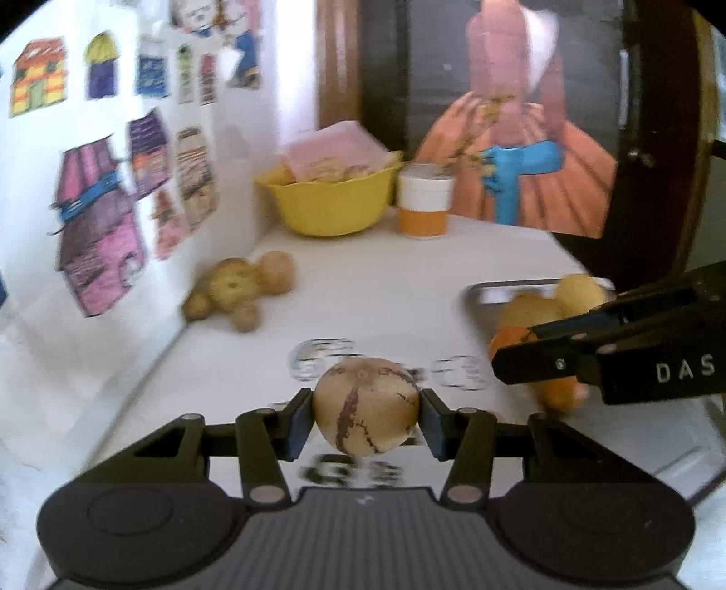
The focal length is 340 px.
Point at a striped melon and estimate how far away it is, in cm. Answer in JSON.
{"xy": [365, 417], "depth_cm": 12.8}
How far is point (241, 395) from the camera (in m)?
0.231
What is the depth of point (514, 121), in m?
0.671
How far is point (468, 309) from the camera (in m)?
0.314
